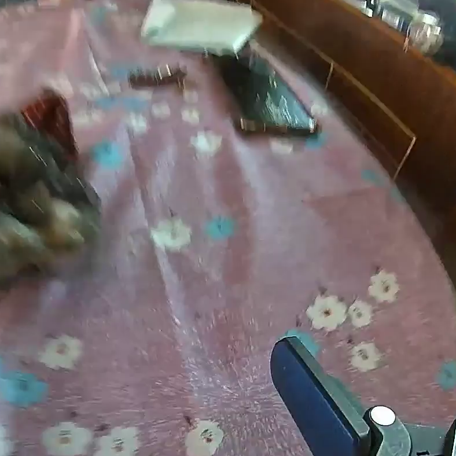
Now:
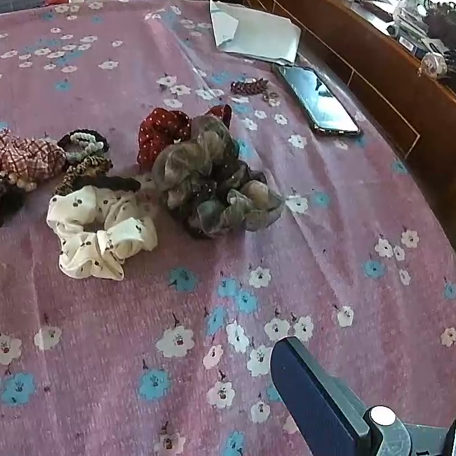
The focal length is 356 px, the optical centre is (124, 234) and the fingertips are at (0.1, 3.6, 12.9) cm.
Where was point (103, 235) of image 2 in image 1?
out of view
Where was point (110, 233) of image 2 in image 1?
out of view
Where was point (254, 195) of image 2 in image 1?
[48, 221]
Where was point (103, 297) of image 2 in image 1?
out of view
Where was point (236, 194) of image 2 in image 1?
[3, 219]
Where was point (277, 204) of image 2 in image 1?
[87, 236]
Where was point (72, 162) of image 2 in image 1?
out of view
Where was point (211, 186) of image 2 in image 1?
out of view
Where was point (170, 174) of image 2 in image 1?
out of view
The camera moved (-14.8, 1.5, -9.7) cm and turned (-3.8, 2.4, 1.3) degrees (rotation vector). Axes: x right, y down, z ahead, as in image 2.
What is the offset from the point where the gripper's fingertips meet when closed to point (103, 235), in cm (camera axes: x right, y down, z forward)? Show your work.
Match in image 1: out of view, so can't triangulate
Depth ≈ 24.7 cm
Right of the camera = (x − centre x) × depth ÷ focal length = (103 − 124) × 24.7 ÷ 356 = -1.5 cm
Down from the camera = (y − centre y) × depth ÷ focal length = (235 − 234) × 24.7 ÷ 356 = 0.1 cm
From the fingertips = (right, down, depth) − fingertips = (-1.5, 0.1, 24.7) − (0.1, 3.6, 12.9) = (-1.6, -3.5, 11.8) cm
If I closed now, would that point be between the fingertips? no
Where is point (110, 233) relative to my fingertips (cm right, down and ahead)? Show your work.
Match in image 1: out of view, so can't triangulate
Depth ≈ 24.4 cm
Right of the camera = (x − centre x) × depth ÷ focal length = (110 − 124) × 24.4 ÷ 356 = -1.0 cm
Down from the camera = (y − centre y) × depth ÷ focal length = (233 − 234) × 24.4 ÷ 356 = -0.1 cm
From the fingertips = (right, down, depth) − fingertips = (-1.0, -0.1, 24.4) − (0.1, 3.6, 12.9) = (-1.1, -3.7, 11.5) cm
If I closed now, would that point be between the fingertips? no
